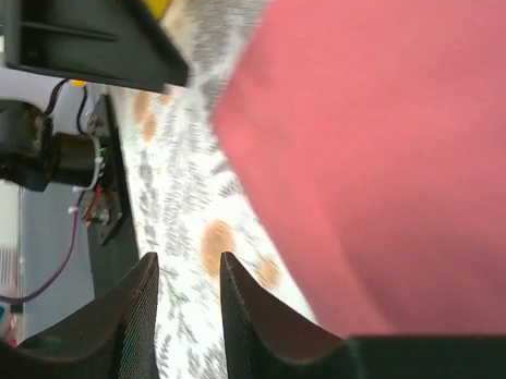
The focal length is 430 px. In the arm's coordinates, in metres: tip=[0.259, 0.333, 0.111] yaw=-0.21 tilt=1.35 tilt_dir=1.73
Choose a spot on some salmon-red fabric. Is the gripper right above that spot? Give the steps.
Salmon-red fabric: at (377, 121)
Where the gripper would land: (343, 274)
Offset right in the image ≈ 0.029 m
Offset up in the image ≈ 0.062 m
Image right, in the arm's axes = (cos(yaw), sin(yaw)) = (cos(-0.21), sin(-0.21)) = (0.978, -0.208)
Image up, in the arm's axes = (-sin(yaw), cos(yaw)) = (0.208, 0.978)
Move = offset right × image right + offset up × image up = 0.029 × (0.978, -0.208) + 0.062 × (0.208, 0.978) = (0.041, 0.055) m
Target = tip + move = (0.259, 0.333) + (0.041, 0.055) = (0.300, 0.388) m
Length of the move = √(0.041² + 0.055²) = 0.069 m
Lined up (within 0.02 m)? 0.069 ≥ 0.02, so no
